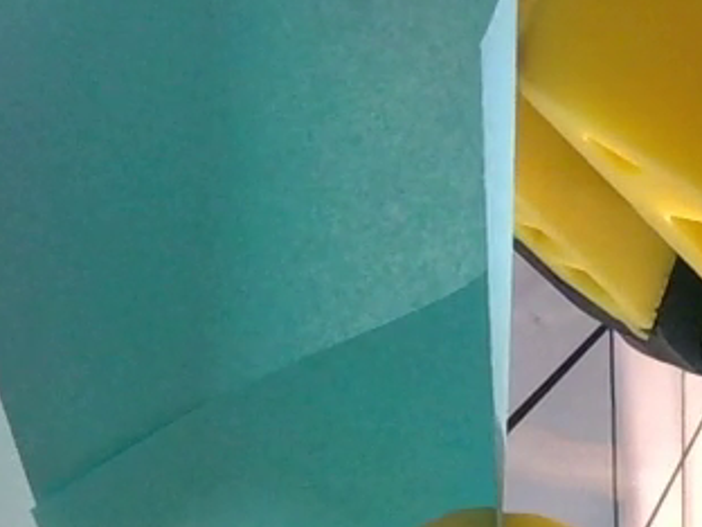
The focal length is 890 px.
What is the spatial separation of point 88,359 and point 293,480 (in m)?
0.03

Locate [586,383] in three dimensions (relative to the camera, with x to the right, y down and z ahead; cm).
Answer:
(7.3, 3.7, 27.1)

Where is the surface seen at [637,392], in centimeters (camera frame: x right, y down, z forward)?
(10.7, 4.8, 32.2)

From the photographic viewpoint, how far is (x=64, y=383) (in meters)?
0.10

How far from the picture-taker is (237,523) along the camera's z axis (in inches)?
4.42

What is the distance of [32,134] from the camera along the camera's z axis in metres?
0.09

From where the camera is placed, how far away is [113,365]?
0.10 meters

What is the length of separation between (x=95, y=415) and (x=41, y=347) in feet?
0.03

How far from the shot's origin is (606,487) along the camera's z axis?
0.30 meters

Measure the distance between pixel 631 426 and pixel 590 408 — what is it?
0.05m

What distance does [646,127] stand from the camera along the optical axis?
7.7cm

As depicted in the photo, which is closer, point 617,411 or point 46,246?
point 46,246

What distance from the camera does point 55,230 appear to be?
0.318 ft

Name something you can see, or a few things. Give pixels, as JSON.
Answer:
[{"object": "paper", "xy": [210, 95]}]

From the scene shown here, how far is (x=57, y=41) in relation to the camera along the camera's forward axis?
0.09 metres

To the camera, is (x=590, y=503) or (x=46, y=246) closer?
(x=46, y=246)
